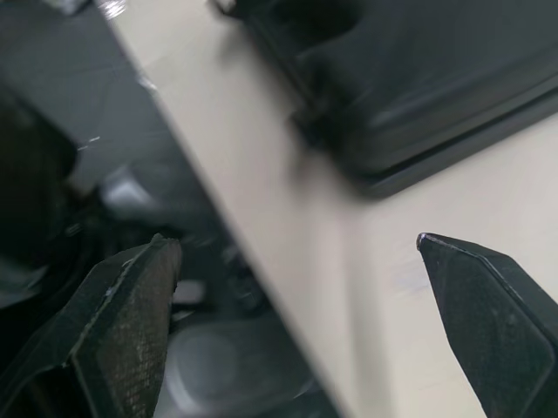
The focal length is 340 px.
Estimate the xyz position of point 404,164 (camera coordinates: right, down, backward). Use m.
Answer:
(0.069, -0.026, -0.189)

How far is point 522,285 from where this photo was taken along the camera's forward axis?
6.3 cm

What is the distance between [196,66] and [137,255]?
25.7cm

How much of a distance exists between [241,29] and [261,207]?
183 mm

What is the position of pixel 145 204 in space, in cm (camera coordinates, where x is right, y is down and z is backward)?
(-17.3, -0.9, -44.1)

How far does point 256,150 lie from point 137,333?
0.178 meters

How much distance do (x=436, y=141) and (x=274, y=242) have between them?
104 mm

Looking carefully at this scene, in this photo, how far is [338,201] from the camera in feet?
0.652

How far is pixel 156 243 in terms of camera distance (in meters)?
0.089

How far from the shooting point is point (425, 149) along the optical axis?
0.600ft

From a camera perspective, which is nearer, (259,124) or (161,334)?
(161,334)

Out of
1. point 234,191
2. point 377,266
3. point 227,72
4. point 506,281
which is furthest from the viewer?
point 227,72

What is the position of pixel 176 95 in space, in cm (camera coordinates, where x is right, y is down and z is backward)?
(-8.5, -9.6, -28.1)

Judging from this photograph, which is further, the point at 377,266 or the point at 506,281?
the point at 377,266

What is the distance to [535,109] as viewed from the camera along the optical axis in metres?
0.184

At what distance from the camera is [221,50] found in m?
0.294

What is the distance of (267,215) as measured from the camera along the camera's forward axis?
20.7 centimetres

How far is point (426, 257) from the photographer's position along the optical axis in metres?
0.095

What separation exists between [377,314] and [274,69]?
0.189 meters

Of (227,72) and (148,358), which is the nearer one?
(148,358)

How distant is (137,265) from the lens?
0.072 meters

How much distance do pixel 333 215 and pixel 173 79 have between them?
19.3 centimetres

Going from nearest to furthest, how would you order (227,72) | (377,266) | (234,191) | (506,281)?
(506,281)
(377,266)
(234,191)
(227,72)
